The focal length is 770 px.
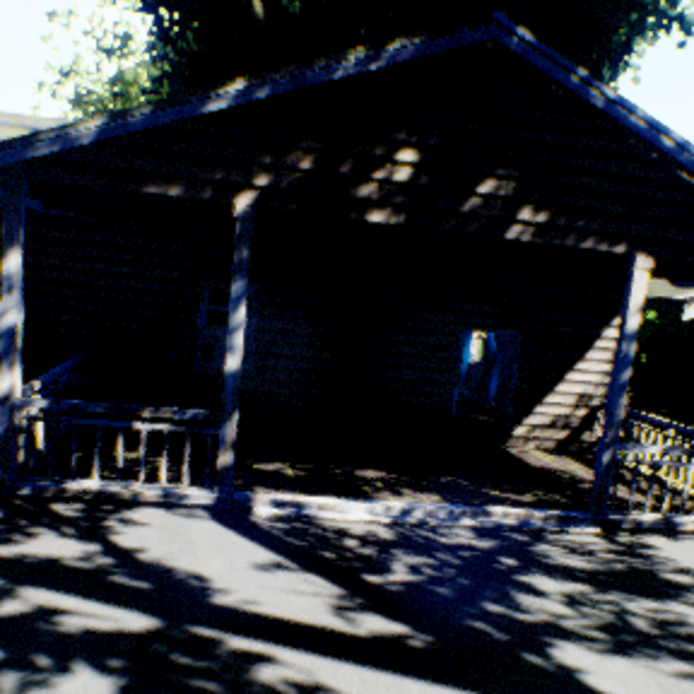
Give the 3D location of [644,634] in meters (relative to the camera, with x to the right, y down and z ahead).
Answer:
(2.73, 2.65, 6.76)

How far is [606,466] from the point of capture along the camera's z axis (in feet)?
33.1

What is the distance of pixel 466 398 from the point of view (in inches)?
881

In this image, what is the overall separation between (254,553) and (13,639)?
9.24ft

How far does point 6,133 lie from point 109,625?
13.0 metres

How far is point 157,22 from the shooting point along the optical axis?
28665 millimetres

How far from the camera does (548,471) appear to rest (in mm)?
13187

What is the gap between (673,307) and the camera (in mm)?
48082

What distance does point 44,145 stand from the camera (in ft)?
26.8

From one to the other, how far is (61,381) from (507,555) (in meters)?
7.19

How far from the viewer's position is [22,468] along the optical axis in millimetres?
9450

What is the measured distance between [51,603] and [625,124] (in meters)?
7.89

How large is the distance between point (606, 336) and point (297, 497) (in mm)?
8425

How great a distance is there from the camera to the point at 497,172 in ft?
31.3

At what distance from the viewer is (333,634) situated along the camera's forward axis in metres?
6.11

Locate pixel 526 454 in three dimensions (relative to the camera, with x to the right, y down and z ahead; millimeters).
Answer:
(3443, 2119, 14570)

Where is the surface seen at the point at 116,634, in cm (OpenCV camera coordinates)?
(-177, 224, 572)

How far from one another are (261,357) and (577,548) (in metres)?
7.03
